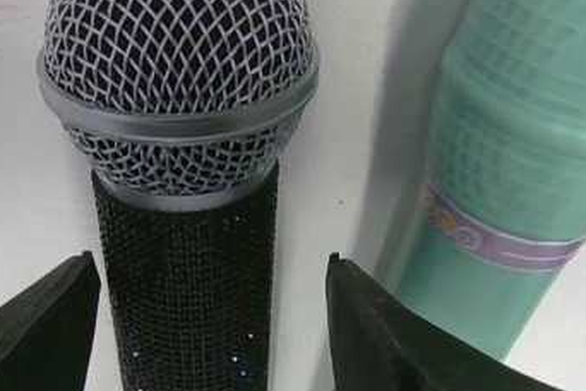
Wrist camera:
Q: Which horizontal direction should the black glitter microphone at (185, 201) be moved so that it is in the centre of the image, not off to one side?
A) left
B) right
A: B
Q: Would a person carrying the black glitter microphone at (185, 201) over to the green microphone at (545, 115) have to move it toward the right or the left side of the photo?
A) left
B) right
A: B
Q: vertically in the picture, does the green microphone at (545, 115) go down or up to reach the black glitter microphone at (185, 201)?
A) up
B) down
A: B
